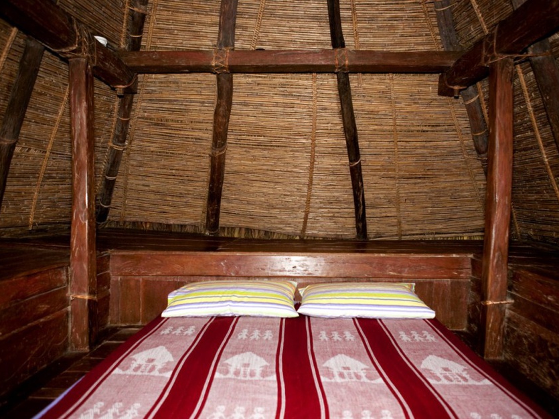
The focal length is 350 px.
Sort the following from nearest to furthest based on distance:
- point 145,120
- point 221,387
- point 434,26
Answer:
point 221,387
point 434,26
point 145,120

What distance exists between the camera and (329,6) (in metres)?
2.51

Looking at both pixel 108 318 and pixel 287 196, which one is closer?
pixel 108 318

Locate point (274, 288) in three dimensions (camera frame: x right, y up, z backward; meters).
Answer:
(-0.03, -0.48, -2.14)

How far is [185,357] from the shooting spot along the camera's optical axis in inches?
59.7

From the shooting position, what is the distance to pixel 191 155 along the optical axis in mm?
3184

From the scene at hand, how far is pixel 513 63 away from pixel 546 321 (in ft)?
4.65

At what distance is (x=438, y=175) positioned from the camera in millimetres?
3115

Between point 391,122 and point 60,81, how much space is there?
2.57 m

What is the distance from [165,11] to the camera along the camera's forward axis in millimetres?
2706

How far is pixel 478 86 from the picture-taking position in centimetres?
263

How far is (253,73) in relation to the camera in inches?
112

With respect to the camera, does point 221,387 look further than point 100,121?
No

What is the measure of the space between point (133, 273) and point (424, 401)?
1.99m

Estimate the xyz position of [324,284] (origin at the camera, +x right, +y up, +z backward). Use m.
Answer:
(0.30, -0.49, -2.27)

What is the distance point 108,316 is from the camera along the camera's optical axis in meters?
2.42

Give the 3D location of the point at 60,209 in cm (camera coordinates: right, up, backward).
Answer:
(-194, 0, -314)

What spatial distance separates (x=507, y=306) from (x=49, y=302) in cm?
258

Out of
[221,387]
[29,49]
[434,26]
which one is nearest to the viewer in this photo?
[221,387]

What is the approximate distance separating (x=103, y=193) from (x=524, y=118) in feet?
11.6

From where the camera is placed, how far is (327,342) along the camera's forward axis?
1684 millimetres

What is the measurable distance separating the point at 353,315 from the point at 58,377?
1.49m
